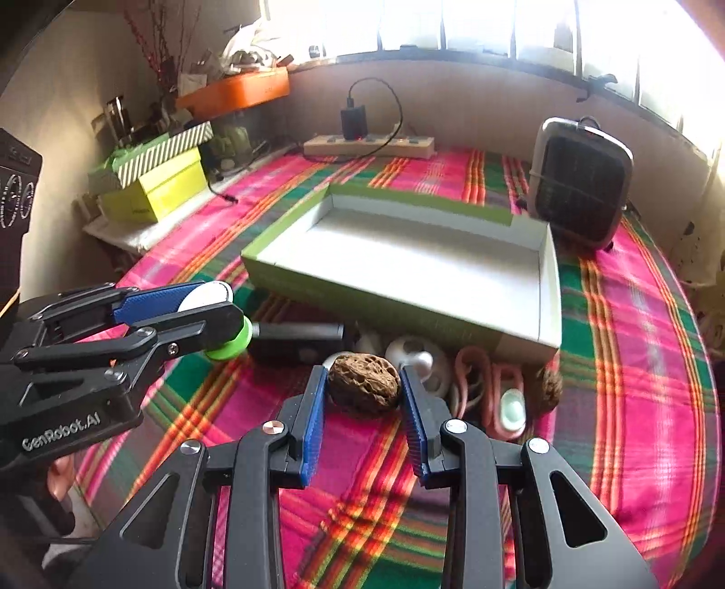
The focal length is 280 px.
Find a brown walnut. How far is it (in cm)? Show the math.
Location: (364, 383)
Endpoints: (328, 380), (400, 387)
Apparent size = sqrt((400 - 328)^2 + (387 - 380)^2) = 72 px
Real size ≈ 2.8 cm
Distance from the camera = focal length * real size / apparent size = 280 * 2.8 / 72 = 10.9 cm
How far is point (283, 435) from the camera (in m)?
0.07
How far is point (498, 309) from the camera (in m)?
0.19
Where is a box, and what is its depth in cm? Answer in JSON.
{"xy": [408, 308], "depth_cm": 16.6}
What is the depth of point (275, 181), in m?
0.42
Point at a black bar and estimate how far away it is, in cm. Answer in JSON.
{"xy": [299, 337], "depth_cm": 16.5}
